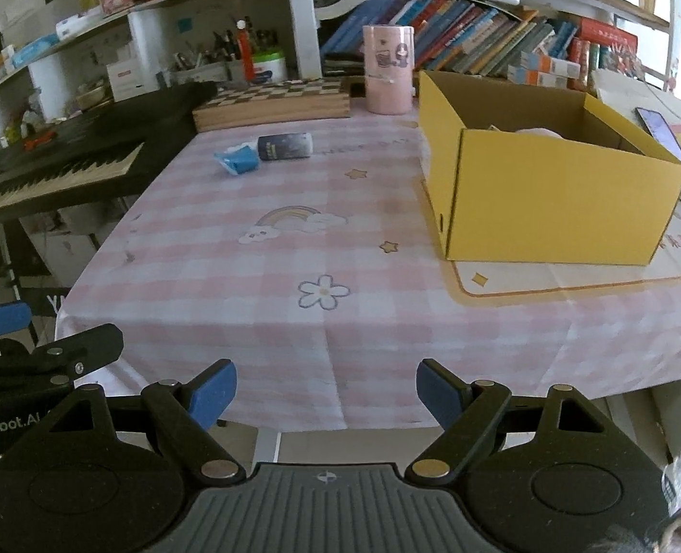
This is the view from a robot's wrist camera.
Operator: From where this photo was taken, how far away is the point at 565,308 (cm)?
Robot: 24.7
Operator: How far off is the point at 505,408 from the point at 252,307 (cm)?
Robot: 22.0
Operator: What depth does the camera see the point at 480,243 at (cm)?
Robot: 27.7
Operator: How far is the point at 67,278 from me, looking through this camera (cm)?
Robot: 113.6
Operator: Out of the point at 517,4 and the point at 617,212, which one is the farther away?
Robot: point at 517,4
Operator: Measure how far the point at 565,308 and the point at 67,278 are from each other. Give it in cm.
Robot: 155.2
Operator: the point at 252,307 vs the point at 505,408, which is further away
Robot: point at 252,307
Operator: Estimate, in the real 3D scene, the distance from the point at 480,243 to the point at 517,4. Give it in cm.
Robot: 70.2
